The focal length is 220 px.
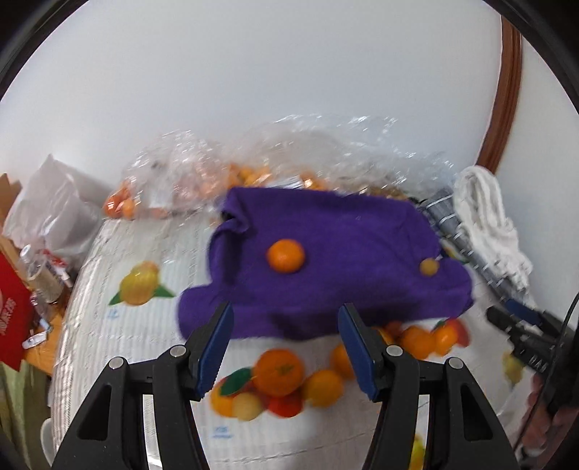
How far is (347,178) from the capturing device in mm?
363

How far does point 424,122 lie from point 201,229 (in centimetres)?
53.2

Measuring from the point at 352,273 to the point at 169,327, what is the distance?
0.728 ft

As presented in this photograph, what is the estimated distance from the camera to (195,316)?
17.7 centimetres

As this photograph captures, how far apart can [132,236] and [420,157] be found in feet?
1.72

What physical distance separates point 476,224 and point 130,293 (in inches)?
23.33

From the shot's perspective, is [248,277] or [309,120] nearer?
[248,277]

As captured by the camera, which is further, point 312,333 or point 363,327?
point 312,333

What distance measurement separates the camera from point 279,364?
0.16 m

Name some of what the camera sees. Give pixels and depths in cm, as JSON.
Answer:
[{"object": "purple towel", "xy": [344, 289], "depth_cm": 25.1}, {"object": "mandarin", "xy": [285, 255], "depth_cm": 24.4}, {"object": "small yellowish fruit", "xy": [429, 266], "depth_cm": 27.1}]

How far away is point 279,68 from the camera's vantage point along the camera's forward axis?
0.29m

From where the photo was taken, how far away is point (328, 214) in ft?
1.15

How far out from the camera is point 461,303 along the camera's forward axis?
0.750 feet

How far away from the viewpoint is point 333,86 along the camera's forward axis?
32.6 cm

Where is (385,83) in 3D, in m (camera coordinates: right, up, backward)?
(0.201, 0.341, -0.322)

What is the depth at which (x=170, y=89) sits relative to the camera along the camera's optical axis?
0.917 ft

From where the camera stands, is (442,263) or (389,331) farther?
(442,263)

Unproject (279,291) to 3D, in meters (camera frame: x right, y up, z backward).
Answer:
(-0.007, -0.044, -0.239)
